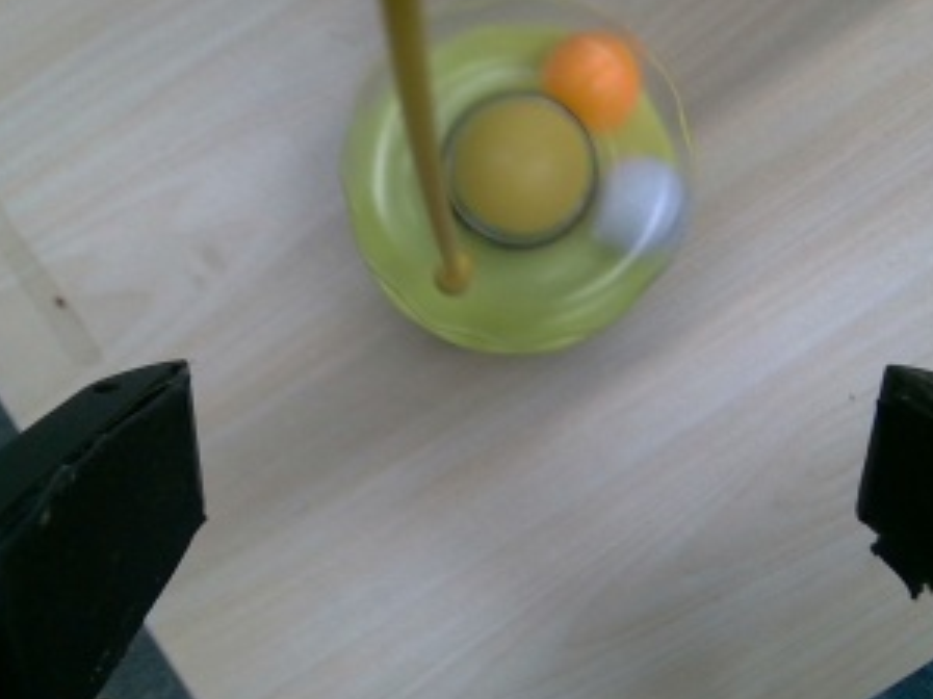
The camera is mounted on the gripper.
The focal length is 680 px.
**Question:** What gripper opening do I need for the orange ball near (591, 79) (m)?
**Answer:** 0.023 m.

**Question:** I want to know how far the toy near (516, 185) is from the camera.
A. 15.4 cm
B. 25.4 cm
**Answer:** A

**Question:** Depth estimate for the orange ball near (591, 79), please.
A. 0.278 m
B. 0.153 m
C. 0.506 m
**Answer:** B

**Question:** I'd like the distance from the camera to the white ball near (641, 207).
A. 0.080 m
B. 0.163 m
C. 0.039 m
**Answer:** B

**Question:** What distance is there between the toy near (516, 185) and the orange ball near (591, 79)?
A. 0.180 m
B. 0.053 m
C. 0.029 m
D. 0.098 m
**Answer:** C

